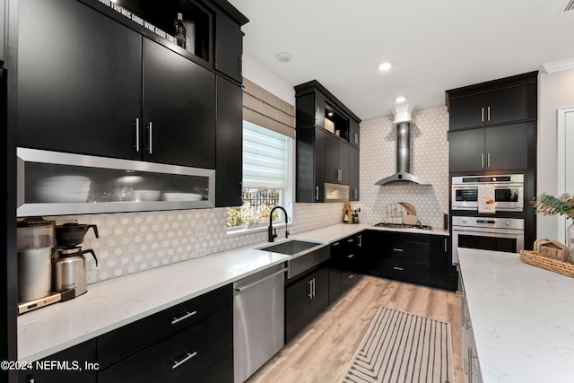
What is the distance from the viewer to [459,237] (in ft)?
10.9

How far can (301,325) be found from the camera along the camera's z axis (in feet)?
7.74

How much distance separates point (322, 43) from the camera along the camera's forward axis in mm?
2326

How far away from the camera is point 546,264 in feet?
5.47

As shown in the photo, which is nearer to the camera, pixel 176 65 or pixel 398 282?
pixel 176 65

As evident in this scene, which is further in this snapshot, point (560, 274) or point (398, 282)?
point (398, 282)

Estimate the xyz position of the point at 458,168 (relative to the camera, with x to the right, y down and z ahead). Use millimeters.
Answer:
(2383, -324, 3346)

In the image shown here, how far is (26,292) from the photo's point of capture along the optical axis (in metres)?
1.09

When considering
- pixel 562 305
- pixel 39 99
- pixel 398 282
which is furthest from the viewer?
pixel 398 282

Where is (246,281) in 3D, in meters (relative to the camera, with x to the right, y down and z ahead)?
(-0.29, 0.64, 1.72)

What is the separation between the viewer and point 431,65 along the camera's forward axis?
271cm

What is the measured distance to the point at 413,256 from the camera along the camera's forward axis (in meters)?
3.75

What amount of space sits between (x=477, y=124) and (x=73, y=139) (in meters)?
4.19

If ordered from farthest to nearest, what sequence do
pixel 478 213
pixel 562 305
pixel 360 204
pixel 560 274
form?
pixel 360 204, pixel 478 213, pixel 560 274, pixel 562 305

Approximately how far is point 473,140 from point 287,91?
2.61 m

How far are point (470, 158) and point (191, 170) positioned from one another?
3.58 metres

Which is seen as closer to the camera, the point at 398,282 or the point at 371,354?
the point at 371,354

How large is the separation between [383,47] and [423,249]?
2886 millimetres

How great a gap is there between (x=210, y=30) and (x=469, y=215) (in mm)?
3711

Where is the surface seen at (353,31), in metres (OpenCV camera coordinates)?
(0.59, -1.42, 2.15)

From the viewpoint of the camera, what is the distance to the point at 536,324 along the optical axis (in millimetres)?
1017

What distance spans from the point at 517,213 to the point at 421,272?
1.45 m

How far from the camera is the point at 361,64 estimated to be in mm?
2695
